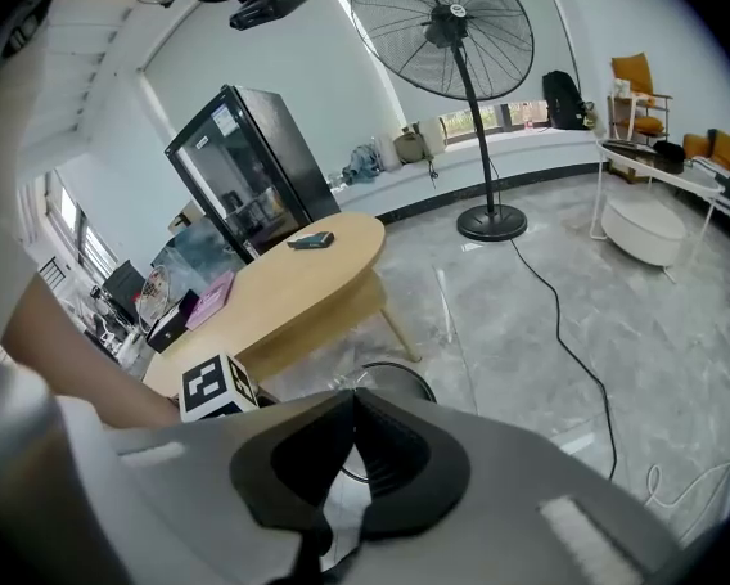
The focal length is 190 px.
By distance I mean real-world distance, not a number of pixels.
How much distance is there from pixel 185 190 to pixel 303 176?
4.858ft

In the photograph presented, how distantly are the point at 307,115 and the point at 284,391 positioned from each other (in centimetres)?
180.0

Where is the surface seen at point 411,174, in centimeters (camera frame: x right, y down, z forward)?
(33.6, -82.7, 123.5)

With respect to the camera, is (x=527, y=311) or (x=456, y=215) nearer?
(x=527, y=311)

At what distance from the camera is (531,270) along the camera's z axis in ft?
2.333

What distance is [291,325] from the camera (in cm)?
33.3

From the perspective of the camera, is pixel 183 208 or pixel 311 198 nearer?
pixel 311 198

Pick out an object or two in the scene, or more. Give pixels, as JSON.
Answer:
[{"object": "dark glass cabinet", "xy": [252, 157]}, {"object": "standing fan", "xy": [446, 28]}]

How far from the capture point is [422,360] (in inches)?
25.47

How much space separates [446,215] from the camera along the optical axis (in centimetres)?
128.6

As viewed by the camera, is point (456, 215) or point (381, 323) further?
point (456, 215)

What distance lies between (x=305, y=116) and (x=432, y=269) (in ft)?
4.712

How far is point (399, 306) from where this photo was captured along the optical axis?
0.867 m

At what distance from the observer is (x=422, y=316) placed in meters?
0.780

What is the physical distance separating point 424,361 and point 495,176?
1.454m

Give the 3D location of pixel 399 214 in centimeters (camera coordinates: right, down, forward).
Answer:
(26.9, -61.1, 145.6)

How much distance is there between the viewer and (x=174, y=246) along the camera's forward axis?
1.038 metres

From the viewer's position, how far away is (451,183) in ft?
4.146
